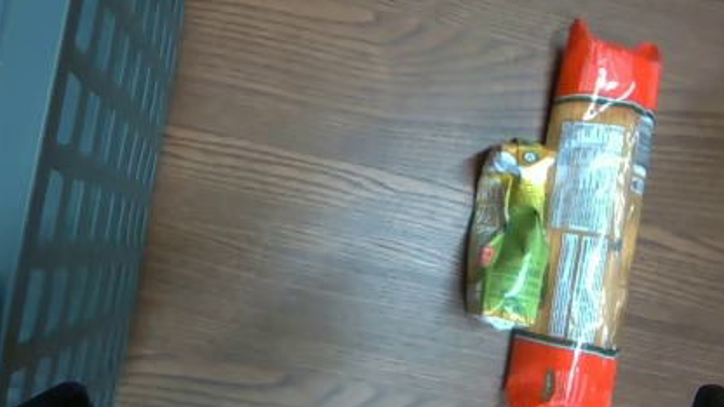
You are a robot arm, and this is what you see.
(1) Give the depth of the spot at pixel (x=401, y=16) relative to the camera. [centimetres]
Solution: I'd say 44.8 cm.
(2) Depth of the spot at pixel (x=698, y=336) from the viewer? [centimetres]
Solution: 43.8 cm from the camera.
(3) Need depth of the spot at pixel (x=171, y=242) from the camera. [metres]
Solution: The spot at pixel (x=171, y=242) sits about 0.421 m away.
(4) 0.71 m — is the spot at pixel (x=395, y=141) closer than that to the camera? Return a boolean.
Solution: true
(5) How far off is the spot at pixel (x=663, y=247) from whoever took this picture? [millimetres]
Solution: I'd say 444 mm.
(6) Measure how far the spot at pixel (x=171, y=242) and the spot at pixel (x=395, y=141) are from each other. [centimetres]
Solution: Roughly 18.4 cm in a straight line.
